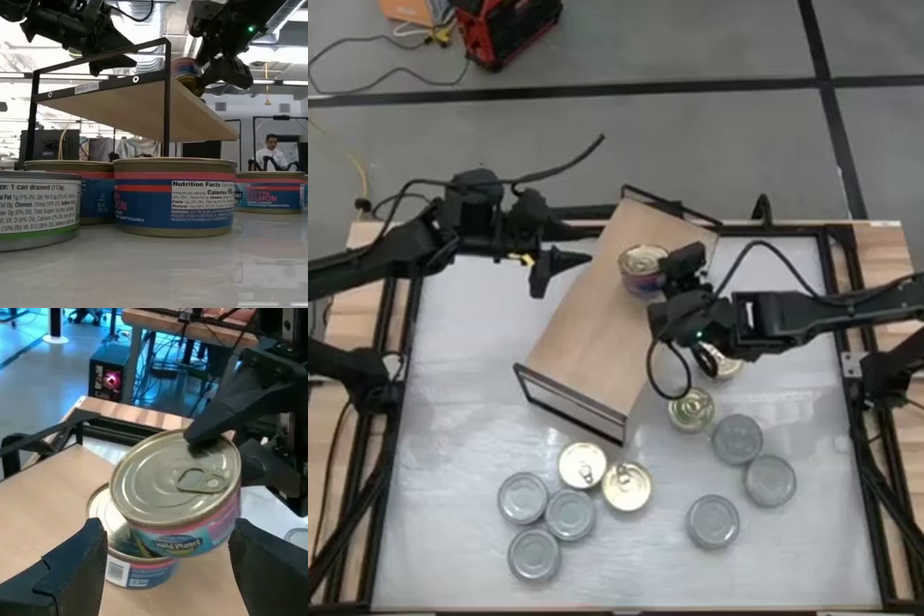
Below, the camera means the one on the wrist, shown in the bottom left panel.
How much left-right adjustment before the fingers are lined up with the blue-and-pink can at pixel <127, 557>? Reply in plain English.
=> The horizontal offset in the image from the tool tip to the blue-and-pink can at pixel <127, 557> is 0.7 inches to the left.
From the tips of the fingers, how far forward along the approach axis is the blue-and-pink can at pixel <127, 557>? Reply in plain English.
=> The along-axis distance from the fingertips to the blue-and-pink can at pixel <127, 557> works out to 3.2 inches.
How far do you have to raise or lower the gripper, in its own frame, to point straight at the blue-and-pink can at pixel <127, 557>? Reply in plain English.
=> For the arm to point straight at the blue-and-pink can at pixel <127, 557>, its up/down shift in the gripper's own frame is 2.5 inches down.
